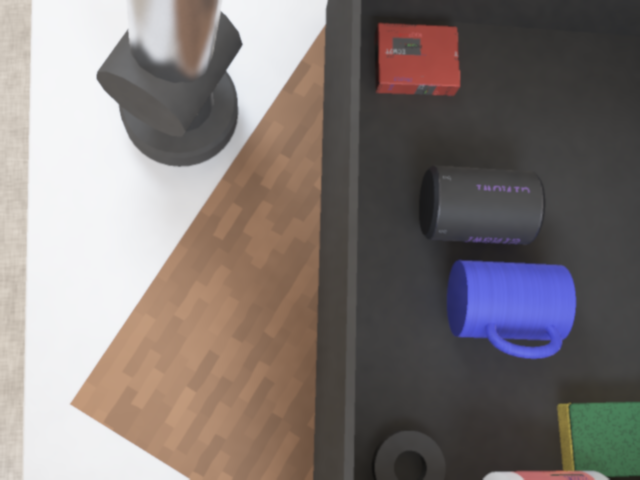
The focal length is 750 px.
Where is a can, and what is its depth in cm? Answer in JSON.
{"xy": [481, 205], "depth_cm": 72.2}
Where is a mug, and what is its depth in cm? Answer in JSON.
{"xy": [511, 304], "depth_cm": 70.3}
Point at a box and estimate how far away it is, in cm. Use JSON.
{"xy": [416, 59], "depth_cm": 80.2}
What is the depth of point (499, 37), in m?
0.847
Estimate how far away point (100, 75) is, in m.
0.646
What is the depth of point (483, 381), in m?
0.758
